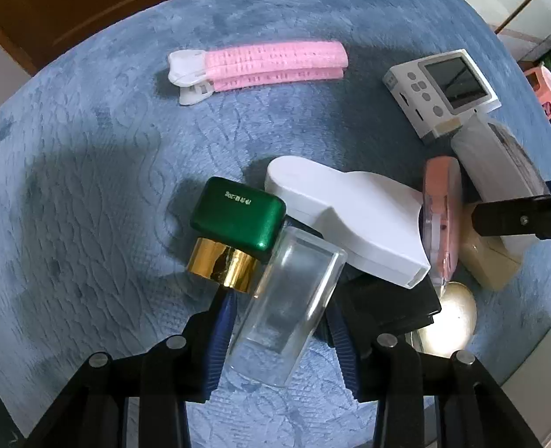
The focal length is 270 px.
**Question:** Of point <113, 363> and point <198, 271>, which has the smaller depth?
**Answer:** point <113, 363>

**Question:** When you look at this picture and think about how far things are from the camera, which would you say is nearer, point <472, 172> or point <77, 390>?
**Answer:** point <77, 390>

**Question:** Which is farther out, point <434, 74> or point <382, 228>?
**Answer:** point <434, 74>

**Question:** How far is point <86, 357> from where the picture was taken? A rough figure will do. Write numbers in words.
**Answer:** twelve centimetres

